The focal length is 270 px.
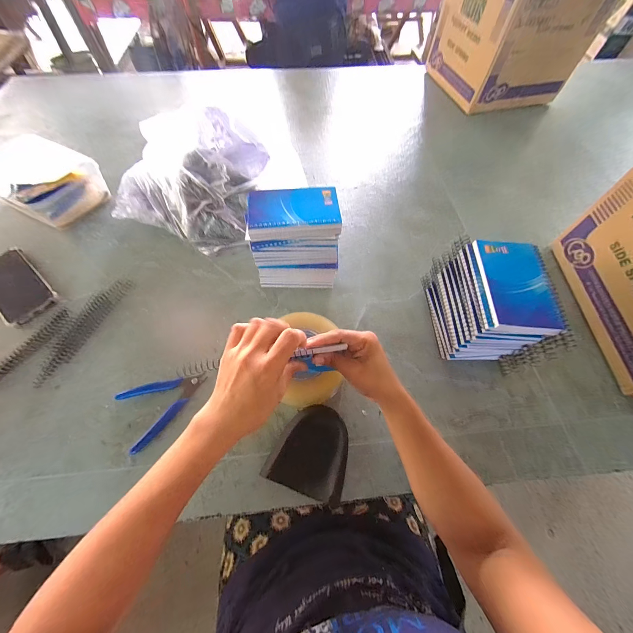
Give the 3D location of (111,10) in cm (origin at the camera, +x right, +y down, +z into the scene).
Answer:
(-108.4, -162.2, 145.4)

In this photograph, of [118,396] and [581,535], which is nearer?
[118,396]

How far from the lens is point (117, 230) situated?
0.570 meters

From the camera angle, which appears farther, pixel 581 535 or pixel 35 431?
pixel 581 535

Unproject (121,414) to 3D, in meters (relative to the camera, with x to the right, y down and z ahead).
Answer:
(-0.283, 0.143, 0.399)

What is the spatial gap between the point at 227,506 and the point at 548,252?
0.711 m

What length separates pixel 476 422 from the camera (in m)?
0.393

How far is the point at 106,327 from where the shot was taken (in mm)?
467

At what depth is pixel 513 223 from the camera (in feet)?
1.955

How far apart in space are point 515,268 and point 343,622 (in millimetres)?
427

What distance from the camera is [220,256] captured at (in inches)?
21.13

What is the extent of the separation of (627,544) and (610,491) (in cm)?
18.2

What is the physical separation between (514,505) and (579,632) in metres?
1.229

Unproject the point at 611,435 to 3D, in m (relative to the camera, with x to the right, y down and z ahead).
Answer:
(0.424, 0.171, 0.392)

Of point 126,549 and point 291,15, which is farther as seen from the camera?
point 291,15

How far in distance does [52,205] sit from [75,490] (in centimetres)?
53.8

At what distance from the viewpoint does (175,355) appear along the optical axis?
0.439m

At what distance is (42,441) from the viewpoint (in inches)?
14.97

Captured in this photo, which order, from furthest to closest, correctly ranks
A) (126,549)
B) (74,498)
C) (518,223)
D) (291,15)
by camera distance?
(291,15) > (518,223) > (74,498) > (126,549)

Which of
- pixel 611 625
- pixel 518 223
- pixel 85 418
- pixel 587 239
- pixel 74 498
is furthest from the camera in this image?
pixel 611 625

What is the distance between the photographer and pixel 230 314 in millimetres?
474

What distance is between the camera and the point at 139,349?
1.461 ft

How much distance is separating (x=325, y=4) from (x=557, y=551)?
103.61 inches
